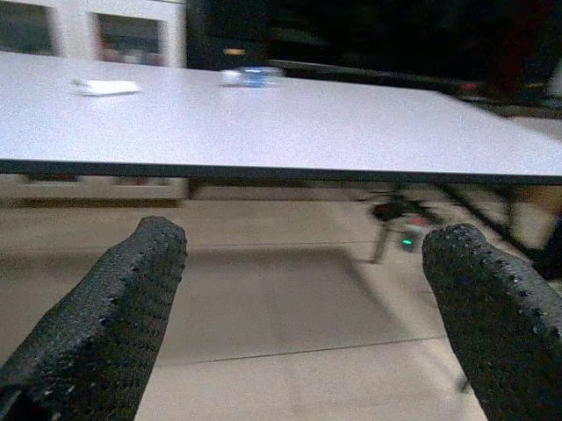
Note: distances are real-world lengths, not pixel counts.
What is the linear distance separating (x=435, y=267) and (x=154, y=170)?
0.420m

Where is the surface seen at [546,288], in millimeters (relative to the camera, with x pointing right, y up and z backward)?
(51, -16, -66)

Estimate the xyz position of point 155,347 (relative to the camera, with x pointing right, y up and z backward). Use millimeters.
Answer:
(-27, -32, -78)

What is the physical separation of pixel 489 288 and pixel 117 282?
7.5cm

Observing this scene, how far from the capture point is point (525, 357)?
66 mm

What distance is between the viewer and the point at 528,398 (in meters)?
0.068

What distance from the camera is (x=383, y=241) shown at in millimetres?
1361

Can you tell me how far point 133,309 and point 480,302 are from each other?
7.2 centimetres

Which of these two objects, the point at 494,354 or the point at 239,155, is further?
the point at 239,155

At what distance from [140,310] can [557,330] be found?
0.076 m

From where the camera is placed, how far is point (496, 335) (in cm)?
7.3

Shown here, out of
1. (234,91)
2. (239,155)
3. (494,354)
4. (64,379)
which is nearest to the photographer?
(64,379)

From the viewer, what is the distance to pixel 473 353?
81mm

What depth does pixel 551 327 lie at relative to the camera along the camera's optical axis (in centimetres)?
6.1

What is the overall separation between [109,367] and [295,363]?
1020 millimetres

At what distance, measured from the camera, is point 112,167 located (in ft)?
1.461

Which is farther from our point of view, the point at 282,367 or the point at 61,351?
the point at 282,367

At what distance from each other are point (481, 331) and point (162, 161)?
17.31 inches

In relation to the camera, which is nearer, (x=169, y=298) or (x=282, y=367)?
(x=169, y=298)

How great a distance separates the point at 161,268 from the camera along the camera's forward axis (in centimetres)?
8.4

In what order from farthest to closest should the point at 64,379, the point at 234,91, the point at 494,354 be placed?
1. the point at 234,91
2. the point at 494,354
3. the point at 64,379

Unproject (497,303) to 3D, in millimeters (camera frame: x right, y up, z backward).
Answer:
(45, -20, -72)

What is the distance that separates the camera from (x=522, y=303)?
66 mm
